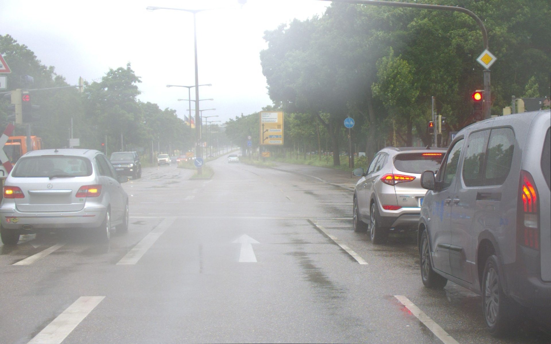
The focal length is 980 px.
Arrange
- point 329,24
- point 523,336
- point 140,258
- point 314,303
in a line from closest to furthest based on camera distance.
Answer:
point 523,336
point 314,303
point 140,258
point 329,24

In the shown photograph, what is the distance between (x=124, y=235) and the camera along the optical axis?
16.2m

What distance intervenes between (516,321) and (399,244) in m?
8.53

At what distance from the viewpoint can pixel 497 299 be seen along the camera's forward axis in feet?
23.8

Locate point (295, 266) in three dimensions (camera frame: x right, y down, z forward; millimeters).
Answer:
(284, 1279, 12884)

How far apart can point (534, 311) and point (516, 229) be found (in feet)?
2.01

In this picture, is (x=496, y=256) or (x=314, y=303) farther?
(x=314, y=303)

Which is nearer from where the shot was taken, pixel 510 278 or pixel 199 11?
pixel 510 278

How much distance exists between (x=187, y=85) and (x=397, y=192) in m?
42.4

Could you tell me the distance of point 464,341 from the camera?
7260 millimetres

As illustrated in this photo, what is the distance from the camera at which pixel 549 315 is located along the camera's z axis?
7.16 metres

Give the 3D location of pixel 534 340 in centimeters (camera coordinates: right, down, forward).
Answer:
(191, 125, 723)

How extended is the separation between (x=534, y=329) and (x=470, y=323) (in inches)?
18.0

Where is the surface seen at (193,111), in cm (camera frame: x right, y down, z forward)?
(-471, -334, 5782)

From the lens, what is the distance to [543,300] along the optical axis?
7.10m

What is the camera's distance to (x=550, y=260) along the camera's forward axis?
712 cm

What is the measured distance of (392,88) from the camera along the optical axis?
184ft

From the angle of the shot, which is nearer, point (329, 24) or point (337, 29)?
point (337, 29)

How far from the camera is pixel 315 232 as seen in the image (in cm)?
1899

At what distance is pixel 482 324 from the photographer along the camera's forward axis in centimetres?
722

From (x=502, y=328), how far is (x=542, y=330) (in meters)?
0.29

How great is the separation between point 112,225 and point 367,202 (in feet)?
16.8

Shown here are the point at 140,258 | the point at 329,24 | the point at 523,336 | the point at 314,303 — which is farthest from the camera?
the point at 329,24
